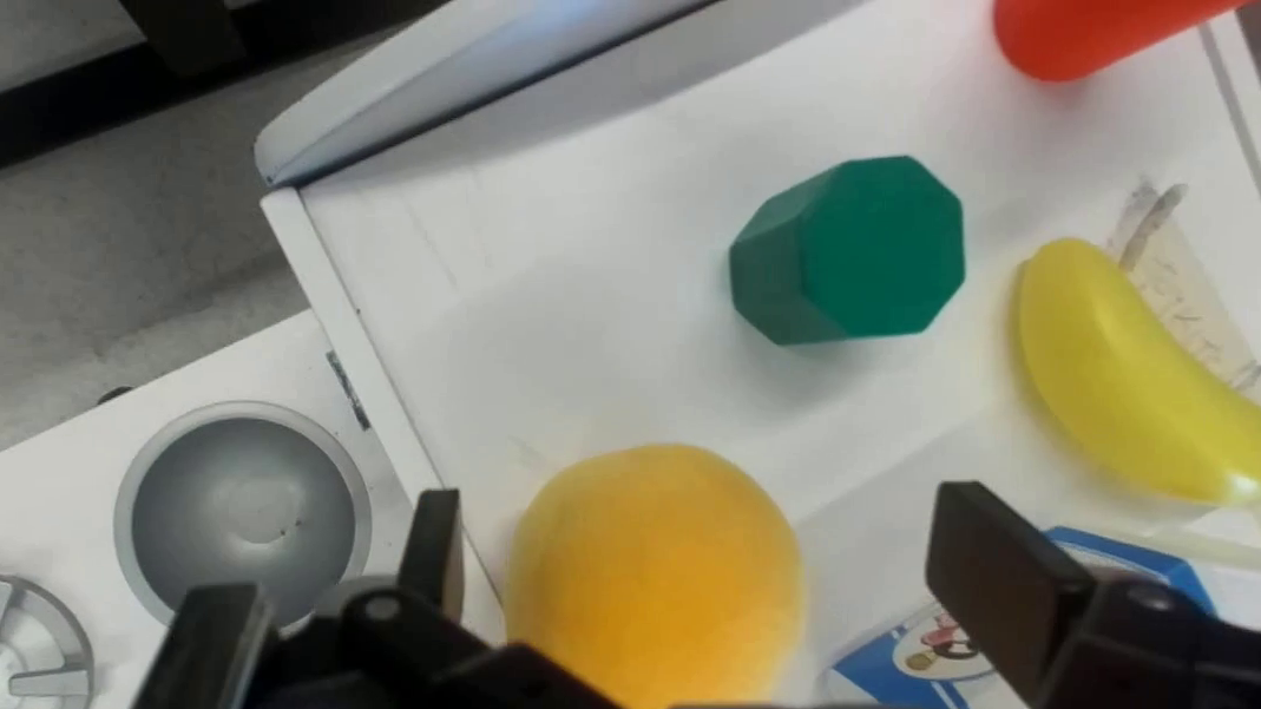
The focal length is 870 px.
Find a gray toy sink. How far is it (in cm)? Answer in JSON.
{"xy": [243, 501], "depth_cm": 61.6}
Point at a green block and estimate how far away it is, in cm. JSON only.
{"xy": [882, 250], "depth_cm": 18.4}
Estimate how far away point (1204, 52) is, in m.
0.23
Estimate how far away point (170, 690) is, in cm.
9.9
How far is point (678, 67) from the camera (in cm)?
21.6
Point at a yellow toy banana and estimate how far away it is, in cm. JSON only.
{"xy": [1141, 378], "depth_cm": 21.2}
